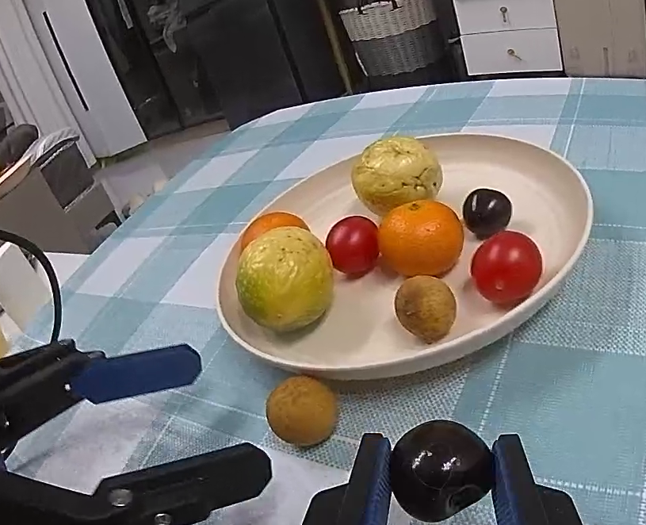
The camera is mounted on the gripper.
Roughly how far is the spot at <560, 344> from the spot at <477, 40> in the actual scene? 2.084 m.
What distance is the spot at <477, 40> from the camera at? 1.912 m.
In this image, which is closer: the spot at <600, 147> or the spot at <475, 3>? The spot at <600, 147>.
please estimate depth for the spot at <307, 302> 0.222 m.
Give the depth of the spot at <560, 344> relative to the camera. 0.180 m.
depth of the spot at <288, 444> 0.194 m.
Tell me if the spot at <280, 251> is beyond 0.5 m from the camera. No.
